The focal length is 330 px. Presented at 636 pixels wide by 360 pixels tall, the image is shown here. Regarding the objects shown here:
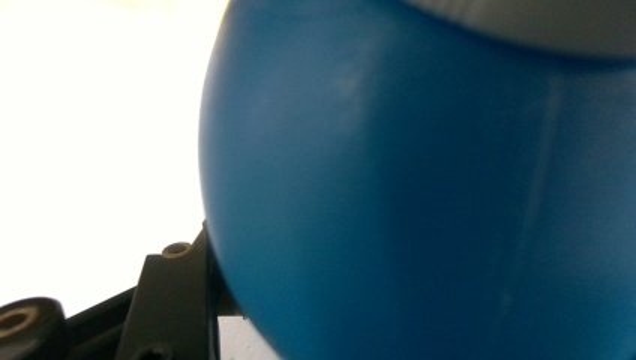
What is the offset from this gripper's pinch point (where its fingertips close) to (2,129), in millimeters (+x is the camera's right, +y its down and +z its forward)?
(-214, -40, 96)

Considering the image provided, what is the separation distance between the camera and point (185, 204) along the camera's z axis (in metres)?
0.196

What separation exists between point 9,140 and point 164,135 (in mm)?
94

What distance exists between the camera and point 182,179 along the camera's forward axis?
20.4cm

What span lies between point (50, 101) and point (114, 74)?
0.147ft

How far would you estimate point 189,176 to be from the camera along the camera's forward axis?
0.674 feet

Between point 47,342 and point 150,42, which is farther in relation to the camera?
point 150,42

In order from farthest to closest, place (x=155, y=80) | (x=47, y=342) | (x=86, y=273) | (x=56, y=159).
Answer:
1. (x=155, y=80)
2. (x=56, y=159)
3. (x=86, y=273)
4. (x=47, y=342)

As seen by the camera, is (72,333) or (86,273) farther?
(86,273)

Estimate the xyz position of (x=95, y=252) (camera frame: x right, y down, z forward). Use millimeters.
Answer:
(-124, 40, 179)

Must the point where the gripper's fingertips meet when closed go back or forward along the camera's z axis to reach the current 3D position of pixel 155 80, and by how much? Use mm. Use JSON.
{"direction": "forward", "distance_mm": 126}

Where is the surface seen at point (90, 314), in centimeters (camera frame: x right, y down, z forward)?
(-4.5, 2.6, 6.3)

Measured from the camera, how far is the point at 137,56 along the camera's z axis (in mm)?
249

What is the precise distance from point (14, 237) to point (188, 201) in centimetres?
9.3

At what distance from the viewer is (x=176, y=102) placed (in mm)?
232

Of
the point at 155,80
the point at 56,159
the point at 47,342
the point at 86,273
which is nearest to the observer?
the point at 47,342

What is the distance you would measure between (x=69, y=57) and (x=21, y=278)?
164 millimetres

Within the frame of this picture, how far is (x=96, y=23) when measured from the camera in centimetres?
26.2

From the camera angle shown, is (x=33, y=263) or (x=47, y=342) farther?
(x=33, y=263)

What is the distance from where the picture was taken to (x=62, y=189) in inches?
7.63

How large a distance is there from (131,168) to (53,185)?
1.74 inches

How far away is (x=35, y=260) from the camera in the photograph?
17.4 cm

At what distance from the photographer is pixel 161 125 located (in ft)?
0.727

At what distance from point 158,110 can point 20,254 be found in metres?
0.114

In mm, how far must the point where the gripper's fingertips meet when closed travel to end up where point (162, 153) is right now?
150

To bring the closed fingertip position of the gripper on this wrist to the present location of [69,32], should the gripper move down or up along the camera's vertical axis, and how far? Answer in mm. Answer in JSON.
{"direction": "up", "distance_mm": 124}

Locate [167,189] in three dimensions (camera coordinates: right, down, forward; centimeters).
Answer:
(-9.3, 0.6, 20.0)
